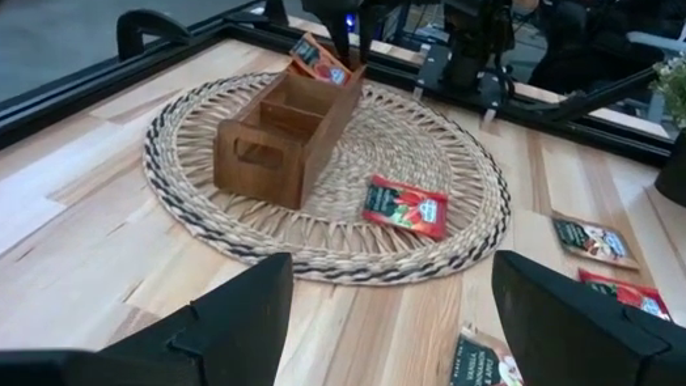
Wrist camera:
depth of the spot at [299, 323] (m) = 0.28
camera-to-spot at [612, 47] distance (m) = 1.79
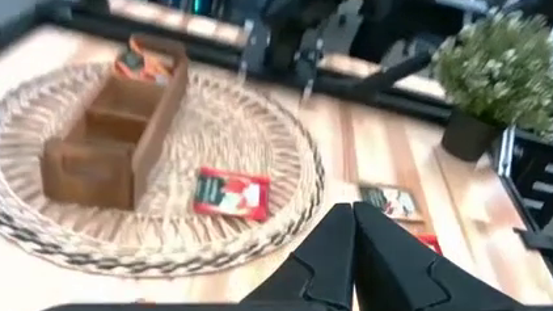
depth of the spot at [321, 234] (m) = 0.08
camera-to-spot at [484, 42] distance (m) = 0.53
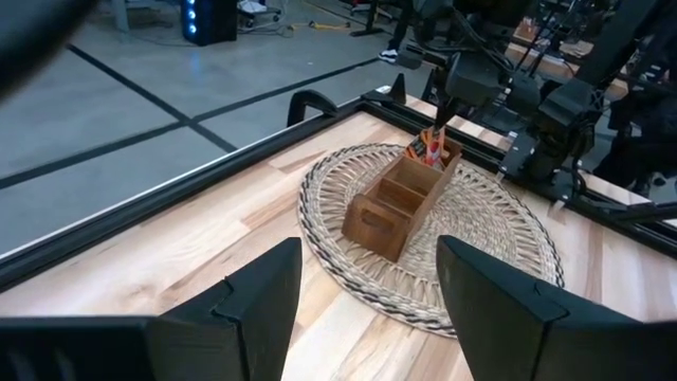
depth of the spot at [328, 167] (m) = 0.54
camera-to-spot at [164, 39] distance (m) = 3.10
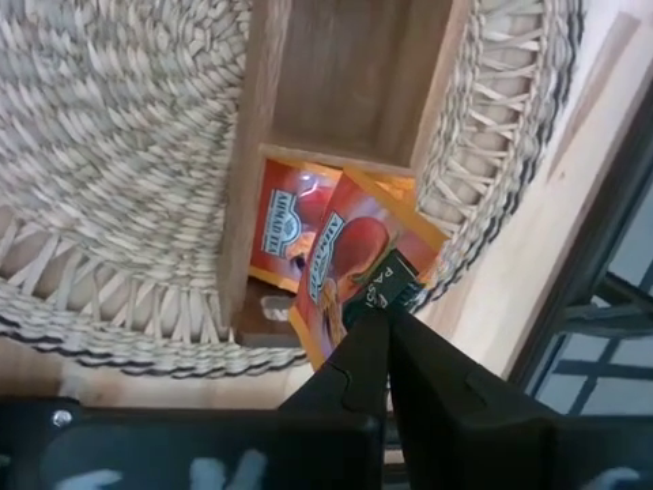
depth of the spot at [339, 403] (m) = 0.06
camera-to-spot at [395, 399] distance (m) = 0.09
